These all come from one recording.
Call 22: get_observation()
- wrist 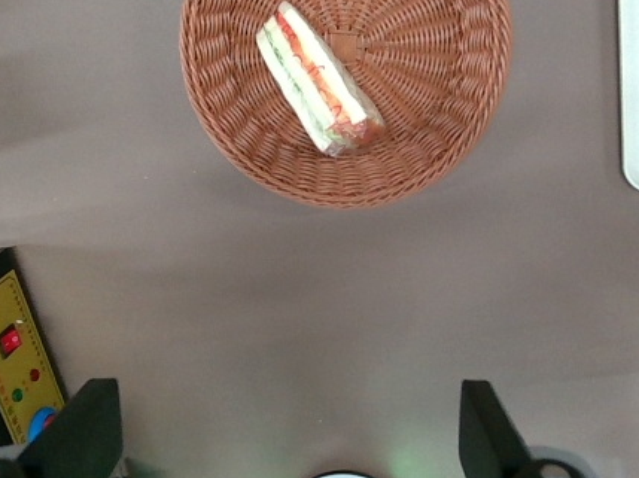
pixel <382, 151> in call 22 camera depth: 57.4 cm.
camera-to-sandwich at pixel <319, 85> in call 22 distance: 46.7 cm.
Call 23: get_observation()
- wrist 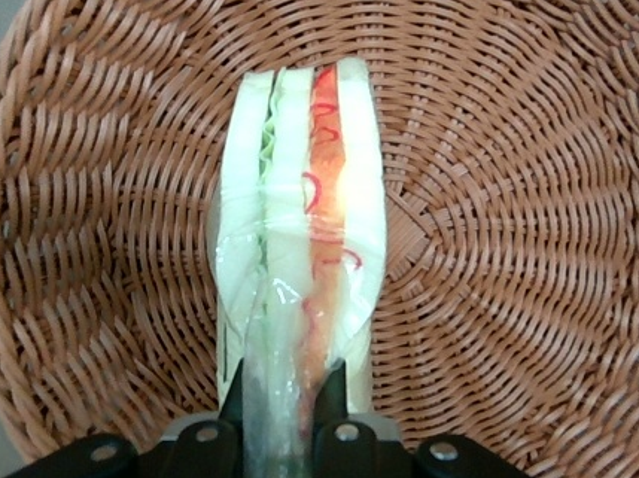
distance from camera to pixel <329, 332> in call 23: 14.5 cm.
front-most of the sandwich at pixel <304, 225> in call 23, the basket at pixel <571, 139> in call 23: The sandwich.
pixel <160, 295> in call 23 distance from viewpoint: 24.1 cm.
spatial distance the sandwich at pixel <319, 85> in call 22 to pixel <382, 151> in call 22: 12.9 cm.
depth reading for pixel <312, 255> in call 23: 15.0 cm.
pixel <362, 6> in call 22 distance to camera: 52.3 cm.
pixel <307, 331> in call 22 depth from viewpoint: 67.1 cm.
